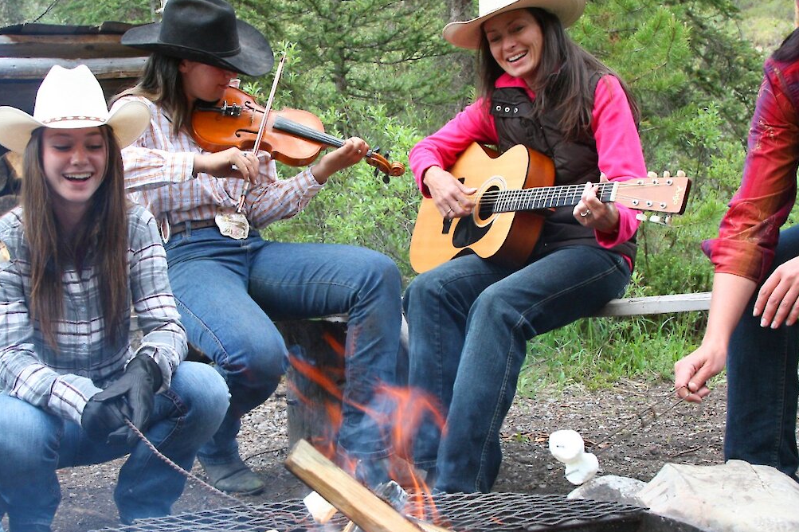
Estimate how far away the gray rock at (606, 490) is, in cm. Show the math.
Opposite edges: (567, 496), (642, 504)
Real size ≈ 22.4 cm
Size in pixels = √((642 - 567)² + (504 - 496)²) = 75 px
Focal length ≈ 1110 px
Distance from the camera = focal length × real size / size in pixels = 1110 × 22.4 / 75 = 331.5 cm
